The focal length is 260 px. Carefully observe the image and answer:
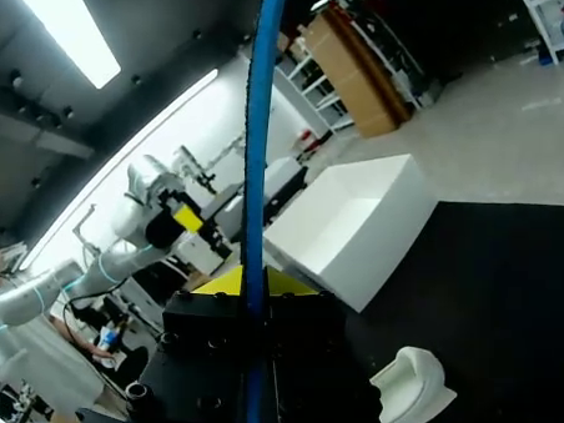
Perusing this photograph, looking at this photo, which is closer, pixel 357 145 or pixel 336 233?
pixel 336 233

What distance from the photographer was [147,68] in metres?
3.789

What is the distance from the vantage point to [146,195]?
480 mm

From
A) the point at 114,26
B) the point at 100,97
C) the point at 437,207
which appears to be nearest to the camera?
the point at 437,207

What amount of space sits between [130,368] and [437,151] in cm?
337.1

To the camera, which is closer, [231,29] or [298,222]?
[298,222]

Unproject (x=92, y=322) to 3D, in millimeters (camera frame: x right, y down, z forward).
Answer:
(-3419, 2262, 3725)

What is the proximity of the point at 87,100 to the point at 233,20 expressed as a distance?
10.464ft

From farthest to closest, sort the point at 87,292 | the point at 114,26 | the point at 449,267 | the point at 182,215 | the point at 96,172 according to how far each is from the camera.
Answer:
the point at 96,172
the point at 114,26
the point at 87,292
the point at 449,267
the point at 182,215

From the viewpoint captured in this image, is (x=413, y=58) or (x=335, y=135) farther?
(x=335, y=135)

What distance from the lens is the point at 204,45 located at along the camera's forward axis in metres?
4.252

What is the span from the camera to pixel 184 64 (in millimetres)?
4218

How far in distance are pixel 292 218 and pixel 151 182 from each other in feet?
1.420

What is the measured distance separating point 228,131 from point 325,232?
4.285 metres

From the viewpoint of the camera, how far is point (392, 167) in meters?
0.548

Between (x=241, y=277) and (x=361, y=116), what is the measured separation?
373.2cm

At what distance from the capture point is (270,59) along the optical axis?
0.076 metres

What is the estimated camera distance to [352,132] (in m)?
4.314

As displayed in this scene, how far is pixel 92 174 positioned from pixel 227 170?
264.7 cm

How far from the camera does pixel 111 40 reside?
7.889 ft

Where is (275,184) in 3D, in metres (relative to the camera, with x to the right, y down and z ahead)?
(-0.046, -0.184, 1.763)

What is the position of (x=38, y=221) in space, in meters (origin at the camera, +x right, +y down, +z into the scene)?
(-4.910, 0.442, 3.691)

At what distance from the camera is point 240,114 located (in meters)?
4.657
